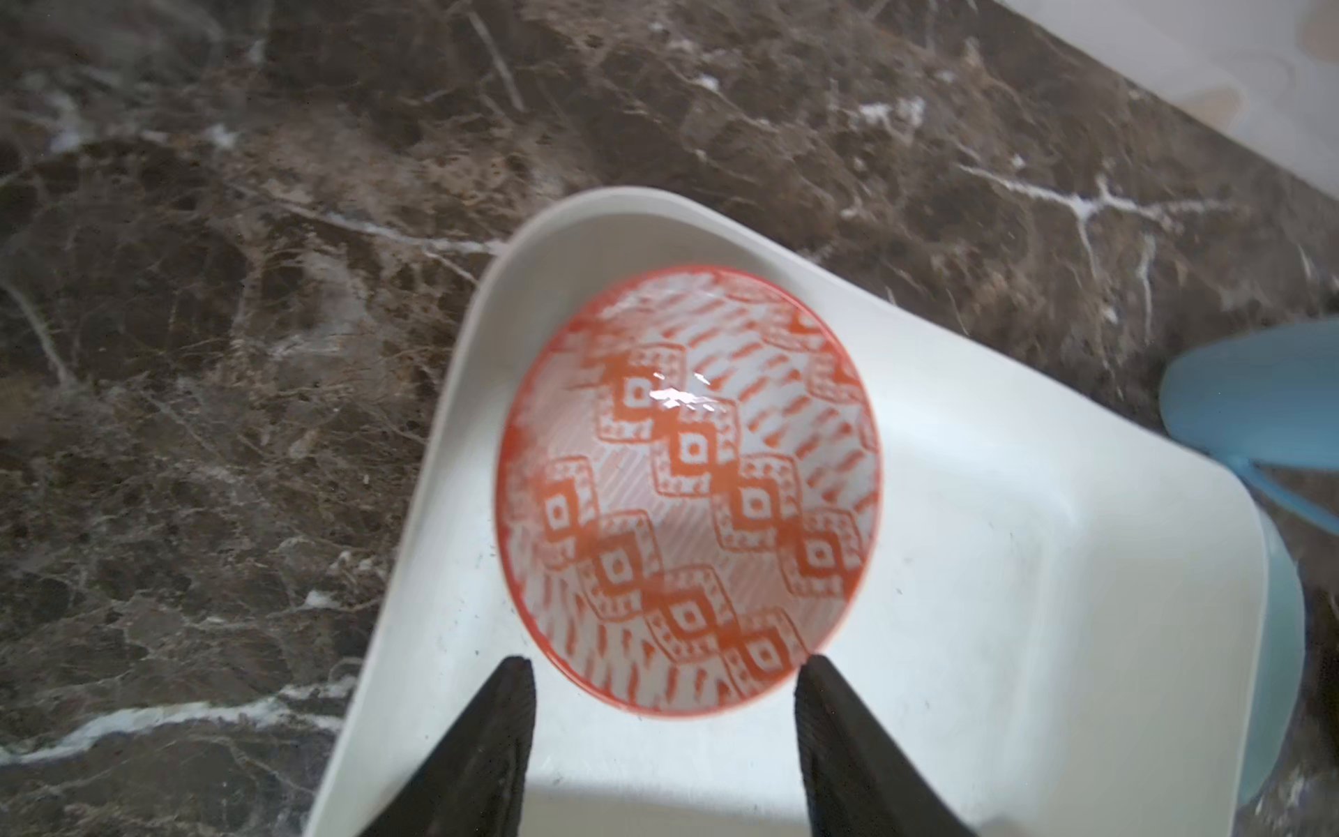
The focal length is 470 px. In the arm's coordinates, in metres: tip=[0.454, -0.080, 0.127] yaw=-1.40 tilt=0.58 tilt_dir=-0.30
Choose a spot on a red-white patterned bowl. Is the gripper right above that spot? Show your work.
Red-white patterned bowl: at (689, 492)
Going straight down, the gripper lands at: (615, 611)
Error right in the picture: about 0.029 m
Error up in the picture: about 0.031 m
Picture right, in the arm's axes = (cos(yaw), sin(yaw)) = (cos(-1.40), sin(-1.40)) = (0.170, -0.985)
Picture up, in the arm's axes = (-sin(yaw), cos(yaw)) = (0.985, 0.170)
Move = error right * picture right + error up * picture up = 0.029 * (0.170, -0.985) + 0.031 * (0.985, 0.170) = (0.035, -0.023) m
New position = tip + move = (0.454, -0.080) + (0.035, -0.023) = (0.489, -0.103) m
Length of the move = sqrt(0.035^2 + (-0.023)^2) = 0.042 m
Lined up (within 0.02 m)? 0.042 >= 0.02, so no
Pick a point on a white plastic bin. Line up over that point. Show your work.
White plastic bin: at (978, 579)
Going straight down, the gripper lands at: (615, 611)
Error right in the picture: about 0.221 m
Error up in the picture: about -0.028 m (as if seen from straight overhead; perspective puts the point's pixel above the landing spot)
Picture right, in the arm's axes = (cos(yaw), sin(yaw)) = (cos(-1.40), sin(-1.40)) = (0.170, -0.985)
Picture up, in the arm's axes = (-sin(yaw), cos(yaw)) = (0.985, 0.170)
Move = error right * picture right + error up * picture up = 0.221 * (0.170, -0.985) + (-0.028) * (0.985, 0.170) = (0.010, -0.222) m
New position = tip + move = (0.454, -0.080) + (0.010, -0.222) = (0.464, -0.302) m
Length of the move = sqrt(0.010^2 + (-0.222)^2) = 0.222 m
Lined up before moving (within 0.02 m)? 0.222 >= 0.02, so no
